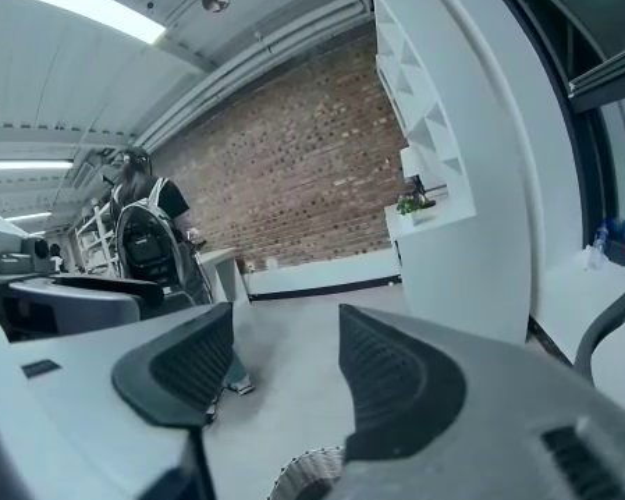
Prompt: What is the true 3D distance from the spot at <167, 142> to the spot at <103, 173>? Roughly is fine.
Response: roughly 1.6 meters

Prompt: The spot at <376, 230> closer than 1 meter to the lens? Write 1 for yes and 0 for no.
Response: 0

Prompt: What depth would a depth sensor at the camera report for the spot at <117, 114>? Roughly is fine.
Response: roughly 1.7 meters

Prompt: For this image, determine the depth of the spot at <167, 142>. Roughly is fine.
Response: roughly 2.4 meters

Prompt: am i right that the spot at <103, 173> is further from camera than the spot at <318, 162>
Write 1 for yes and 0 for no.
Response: 1

